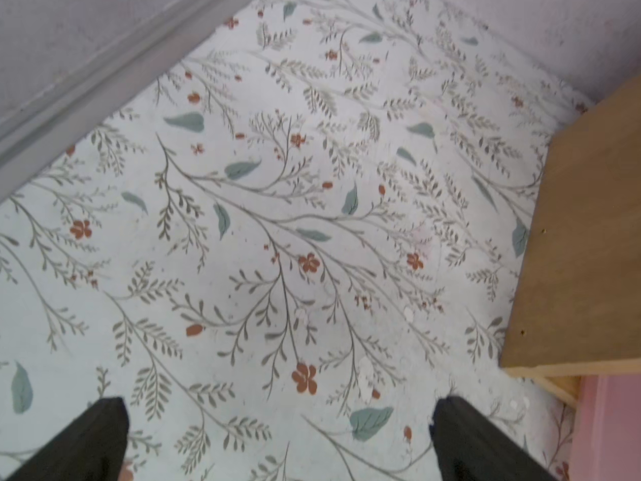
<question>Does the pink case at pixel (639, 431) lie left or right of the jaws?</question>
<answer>Right for the pink case at pixel (639, 431).</answer>
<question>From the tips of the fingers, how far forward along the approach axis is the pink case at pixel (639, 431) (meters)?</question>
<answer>About 0.086 meters along the axis.</answer>
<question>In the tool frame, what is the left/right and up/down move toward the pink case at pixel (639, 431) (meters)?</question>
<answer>The gripper should go 0.242 meters to the right and 0.139 meters down.</answer>
